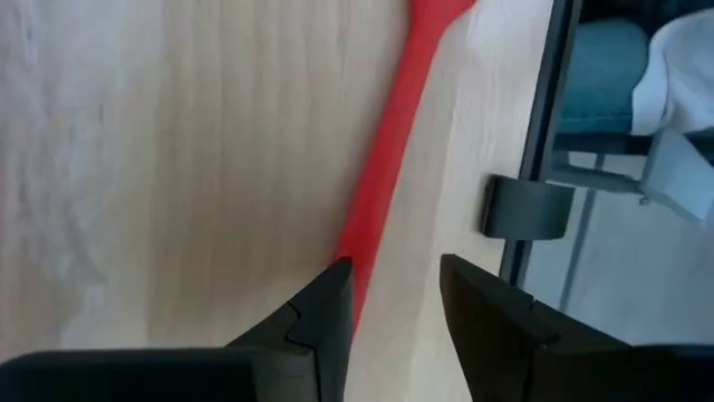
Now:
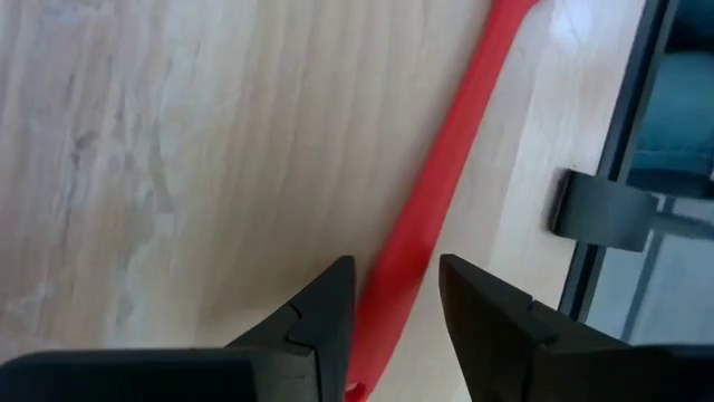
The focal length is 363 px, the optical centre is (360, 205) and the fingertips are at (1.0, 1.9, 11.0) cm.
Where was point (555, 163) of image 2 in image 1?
[481, 168]
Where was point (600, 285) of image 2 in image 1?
[528, 277]
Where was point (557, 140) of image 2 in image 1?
[481, 145]
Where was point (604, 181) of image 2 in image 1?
[526, 183]
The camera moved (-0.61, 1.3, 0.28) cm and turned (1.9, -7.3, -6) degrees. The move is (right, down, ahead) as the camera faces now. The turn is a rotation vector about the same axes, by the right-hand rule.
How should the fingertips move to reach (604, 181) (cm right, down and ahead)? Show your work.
Match in image 1: (526, 183)
Lens distortion: small
Without the rotation = (526, 183) rotated by (-1.9, 7.3, 6) degrees = (586, 215)
Disparity in y = 215 - 181 = 34 px
Pixels from centre = 215 - 205 = 10 px
Depth = (focal length · move down - pixels from centre · move ahead) / disparity = (363 · 1.3 - 10 · 0.28) / 34 = (471.9 - 2.8) / 34 = 469.1 / 34 = 13.8 cm
Right of the camera = (x - centre x) · depth / focal length = (604 - 360) · 13.8 / 363 = 9.3 cm
Down from the camera = (y - centre y) · depth / focal length = (181 - 205) · 13.8 / 363 = -0.9 cm
From the fingertips = (right, down, depth) - fingertips = (9.3, -0.9, 13.8) - (1.0, 1.9, 11.0) = (8.3, -2.8, 2.8) cm
Between the fingers? no
